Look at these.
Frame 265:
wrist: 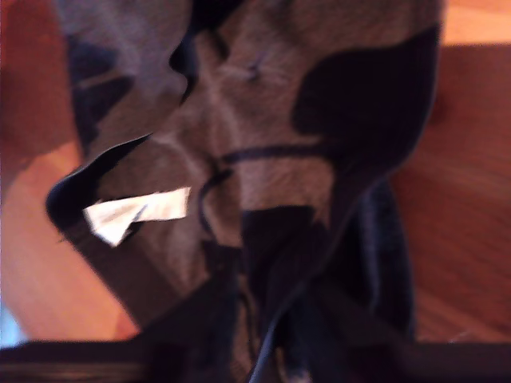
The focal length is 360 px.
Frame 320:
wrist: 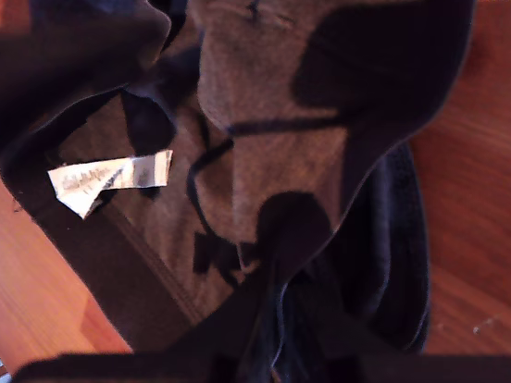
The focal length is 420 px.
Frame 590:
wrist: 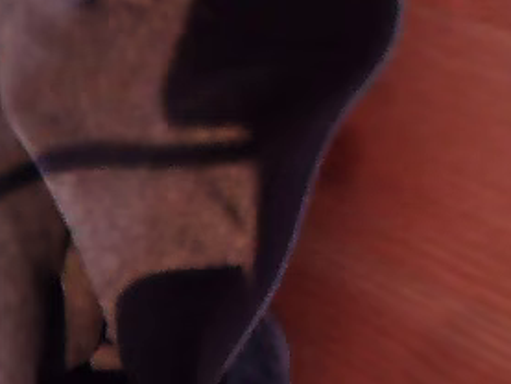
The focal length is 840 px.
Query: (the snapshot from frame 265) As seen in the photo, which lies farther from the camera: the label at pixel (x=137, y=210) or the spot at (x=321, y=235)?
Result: The label at pixel (x=137, y=210)
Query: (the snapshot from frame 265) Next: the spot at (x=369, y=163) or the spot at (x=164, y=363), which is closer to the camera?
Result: The spot at (x=164, y=363)
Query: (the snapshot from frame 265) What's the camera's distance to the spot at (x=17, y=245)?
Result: 351 mm
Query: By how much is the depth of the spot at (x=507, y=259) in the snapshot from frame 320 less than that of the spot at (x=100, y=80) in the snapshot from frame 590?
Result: 49 mm
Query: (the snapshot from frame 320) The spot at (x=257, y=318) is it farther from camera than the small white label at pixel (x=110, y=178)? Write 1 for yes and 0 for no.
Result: 0
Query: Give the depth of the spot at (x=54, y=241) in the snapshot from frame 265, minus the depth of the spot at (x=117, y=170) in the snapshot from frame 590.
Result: 143 mm
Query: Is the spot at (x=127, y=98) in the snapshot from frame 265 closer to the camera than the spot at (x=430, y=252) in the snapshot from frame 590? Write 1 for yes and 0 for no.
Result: 0
